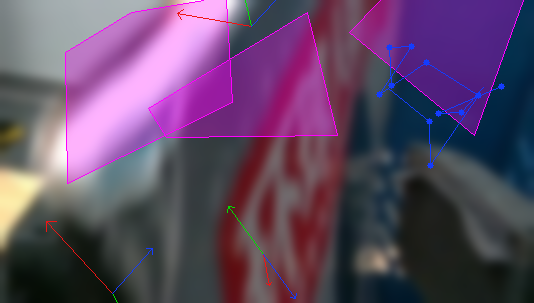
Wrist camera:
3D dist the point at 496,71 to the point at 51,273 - 22.0 cm
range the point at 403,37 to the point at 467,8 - 2.8 cm
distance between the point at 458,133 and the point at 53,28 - 154.3 cm
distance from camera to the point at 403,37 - 24.0 cm
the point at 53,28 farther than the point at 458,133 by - 129.6 cm
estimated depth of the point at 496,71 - 23.8 cm
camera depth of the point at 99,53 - 157.7 cm
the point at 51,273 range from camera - 6.6 cm
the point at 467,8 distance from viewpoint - 22.6 cm
